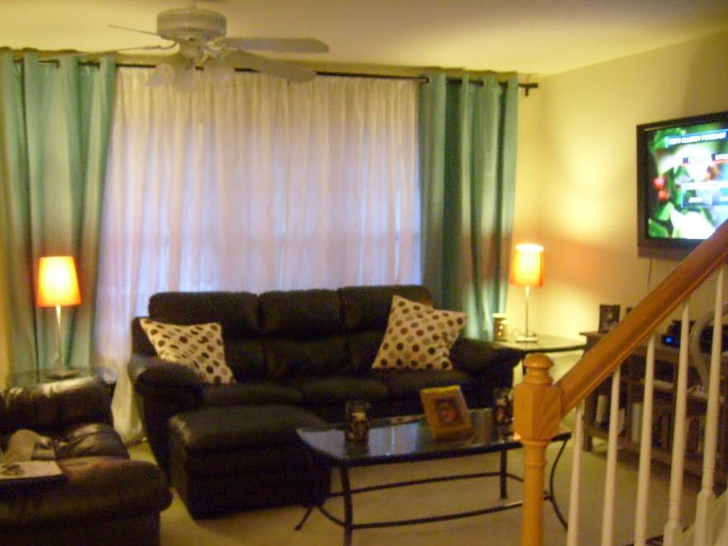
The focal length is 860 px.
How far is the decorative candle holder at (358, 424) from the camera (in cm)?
396.0
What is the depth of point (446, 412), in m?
4.048
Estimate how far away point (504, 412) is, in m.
4.224
